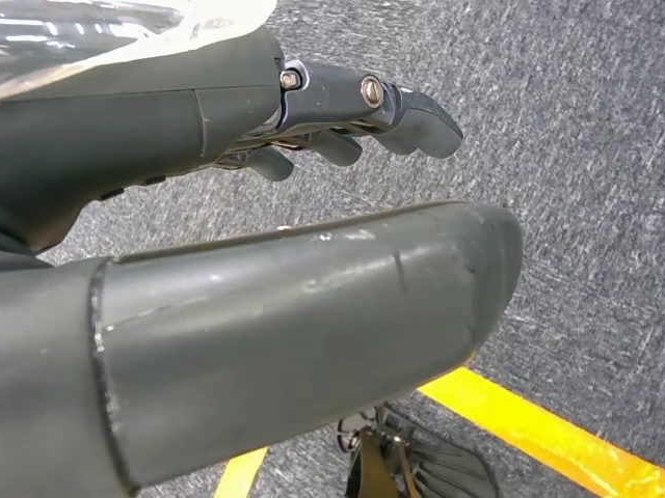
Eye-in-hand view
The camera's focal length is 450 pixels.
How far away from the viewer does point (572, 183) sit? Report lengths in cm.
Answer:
62.0 cm
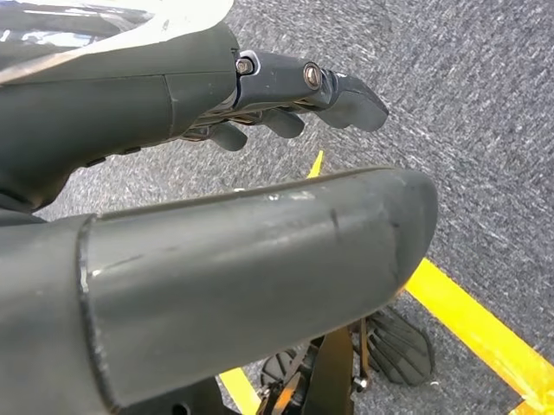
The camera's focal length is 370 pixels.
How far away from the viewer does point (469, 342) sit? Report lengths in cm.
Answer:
56.4 cm
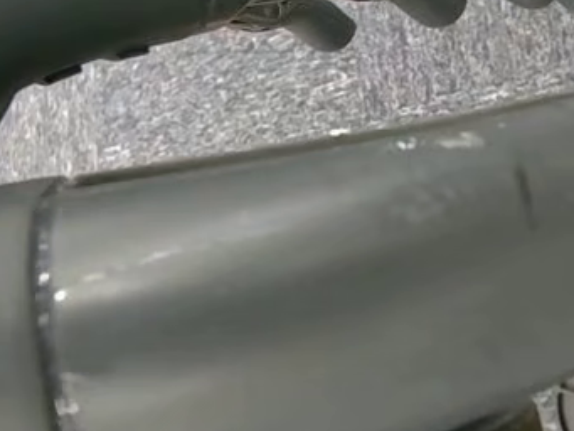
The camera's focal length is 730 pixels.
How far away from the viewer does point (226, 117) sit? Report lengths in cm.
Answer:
99.9 cm
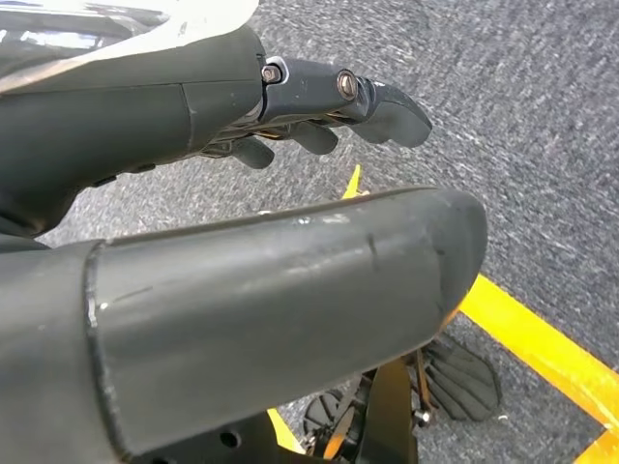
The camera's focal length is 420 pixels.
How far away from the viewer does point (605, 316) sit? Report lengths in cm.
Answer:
52.0 cm
